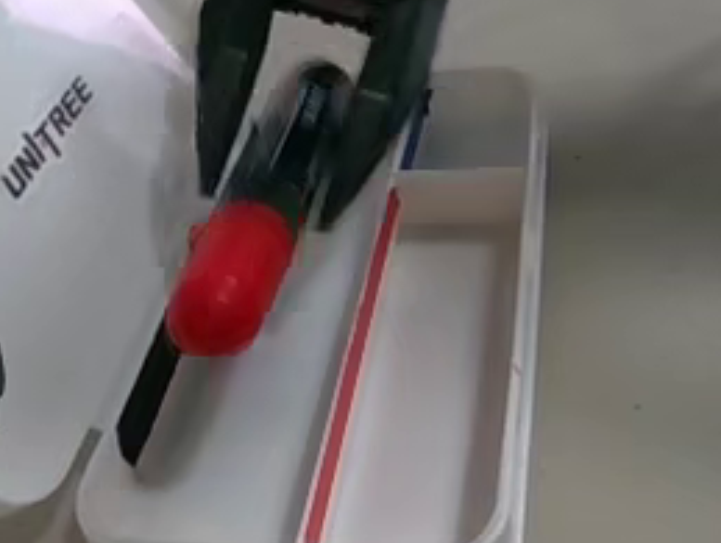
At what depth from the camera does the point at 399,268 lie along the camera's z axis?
0.283 meters

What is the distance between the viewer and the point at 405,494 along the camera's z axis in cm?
22.5

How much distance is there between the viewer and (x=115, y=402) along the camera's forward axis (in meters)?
0.249

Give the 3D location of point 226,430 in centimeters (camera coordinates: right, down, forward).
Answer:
(-3.0, 3.6, 24.5)

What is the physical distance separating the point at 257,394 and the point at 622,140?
137 mm

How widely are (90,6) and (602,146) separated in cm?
14.8

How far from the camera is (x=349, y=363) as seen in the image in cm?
25.6

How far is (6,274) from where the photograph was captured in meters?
0.237

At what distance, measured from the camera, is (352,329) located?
26.5 cm

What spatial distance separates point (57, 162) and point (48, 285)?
3.3 centimetres

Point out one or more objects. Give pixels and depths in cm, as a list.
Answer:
- tray [449, 343]: 25.7 cm

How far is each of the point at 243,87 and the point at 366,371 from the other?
7.4 cm

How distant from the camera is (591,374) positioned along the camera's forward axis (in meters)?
0.244

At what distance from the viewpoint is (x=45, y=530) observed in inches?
8.88

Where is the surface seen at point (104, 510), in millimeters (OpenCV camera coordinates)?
(-53, 50, 223)
